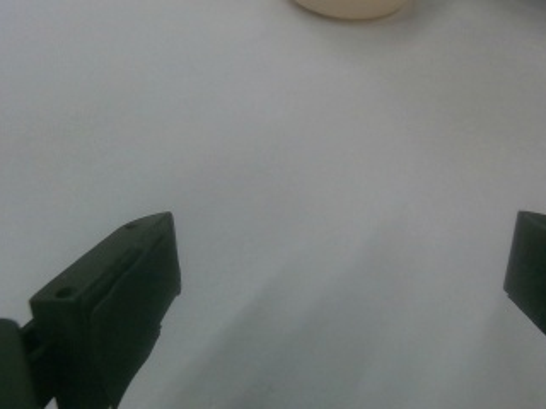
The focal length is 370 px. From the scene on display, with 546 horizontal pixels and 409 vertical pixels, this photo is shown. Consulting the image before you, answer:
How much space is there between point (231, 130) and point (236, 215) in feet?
0.172

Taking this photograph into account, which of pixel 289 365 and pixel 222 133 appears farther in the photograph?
pixel 222 133

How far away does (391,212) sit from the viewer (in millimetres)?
157

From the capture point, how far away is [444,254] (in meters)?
0.144

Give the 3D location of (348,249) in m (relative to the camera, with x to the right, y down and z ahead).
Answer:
(0.031, 0.018, 0.148)

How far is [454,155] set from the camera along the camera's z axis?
174 millimetres

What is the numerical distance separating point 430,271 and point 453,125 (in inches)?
3.50

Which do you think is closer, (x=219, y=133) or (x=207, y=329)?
(x=207, y=329)

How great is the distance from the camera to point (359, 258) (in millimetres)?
145

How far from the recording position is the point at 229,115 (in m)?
0.196

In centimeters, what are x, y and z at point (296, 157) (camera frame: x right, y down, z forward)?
(1.2, -2.3, 17.7)

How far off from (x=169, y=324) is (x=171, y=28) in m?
0.196

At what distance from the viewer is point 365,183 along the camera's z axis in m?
0.167

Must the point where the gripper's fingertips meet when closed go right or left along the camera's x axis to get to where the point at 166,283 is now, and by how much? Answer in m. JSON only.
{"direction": "left", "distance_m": 0.045}

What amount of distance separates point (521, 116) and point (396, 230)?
0.357 ft

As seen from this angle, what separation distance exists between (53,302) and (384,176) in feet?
0.464

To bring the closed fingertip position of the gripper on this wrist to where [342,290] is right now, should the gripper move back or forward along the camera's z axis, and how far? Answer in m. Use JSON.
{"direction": "forward", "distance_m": 0.027}

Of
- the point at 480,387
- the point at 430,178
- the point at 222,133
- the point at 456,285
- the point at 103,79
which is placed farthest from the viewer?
the point at 103,79

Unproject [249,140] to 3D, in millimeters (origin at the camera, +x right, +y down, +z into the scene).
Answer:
(-11, -32, 185)

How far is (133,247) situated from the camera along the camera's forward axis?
0.252 feet

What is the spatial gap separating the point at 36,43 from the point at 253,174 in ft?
0.574

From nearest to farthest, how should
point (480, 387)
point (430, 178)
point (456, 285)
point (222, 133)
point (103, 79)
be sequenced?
point (480, 387)
point (456, 285)
point (430, 178)
point (222, 133)
point (103, 79)

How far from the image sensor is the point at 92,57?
229 millimetres

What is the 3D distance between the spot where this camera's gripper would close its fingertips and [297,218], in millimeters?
47

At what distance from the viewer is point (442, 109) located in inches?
7.64

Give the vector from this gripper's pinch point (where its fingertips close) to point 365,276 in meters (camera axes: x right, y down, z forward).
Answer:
(0.016, 0.022, 0.029)

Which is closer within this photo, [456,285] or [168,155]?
[456,285]
